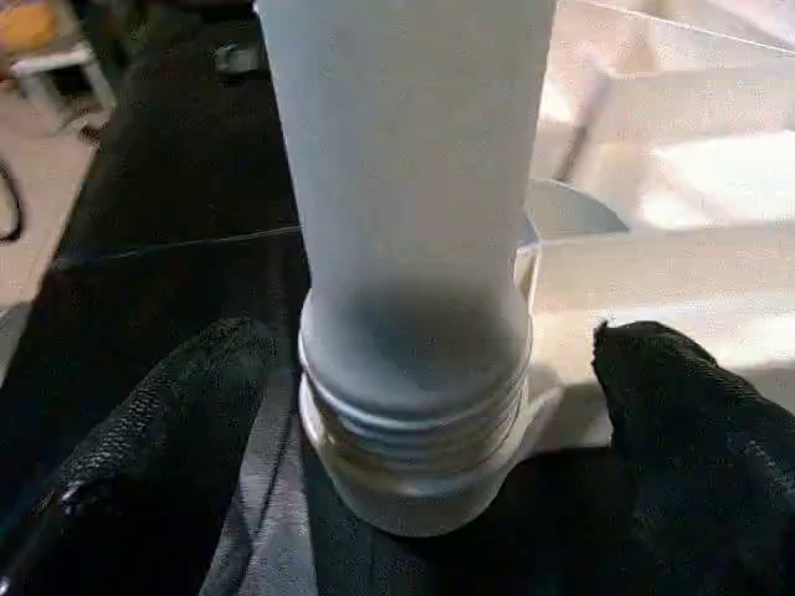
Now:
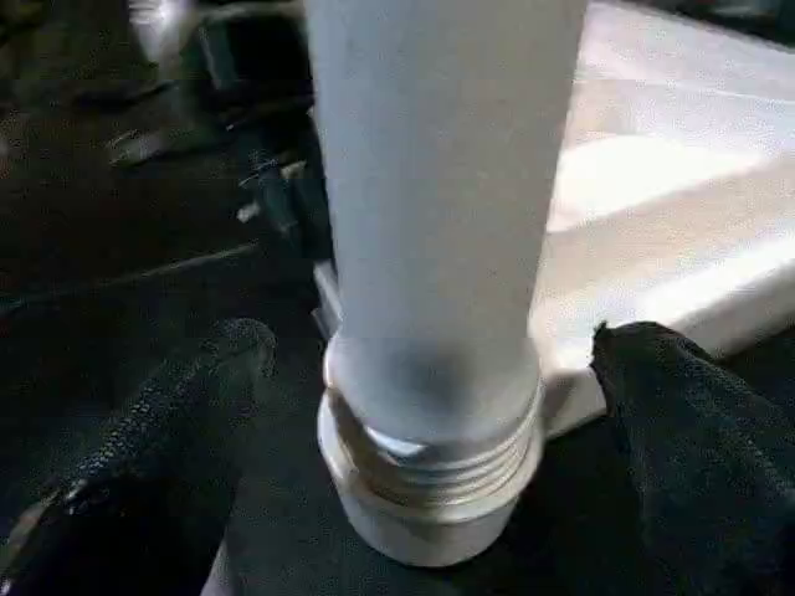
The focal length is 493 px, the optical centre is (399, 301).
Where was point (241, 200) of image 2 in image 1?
hidden
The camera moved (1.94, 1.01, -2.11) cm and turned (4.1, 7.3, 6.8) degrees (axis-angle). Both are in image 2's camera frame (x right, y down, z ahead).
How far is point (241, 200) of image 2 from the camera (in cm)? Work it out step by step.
In image 1: hidden, so can't triangulate
Depth by eye ~ 29.5 cm
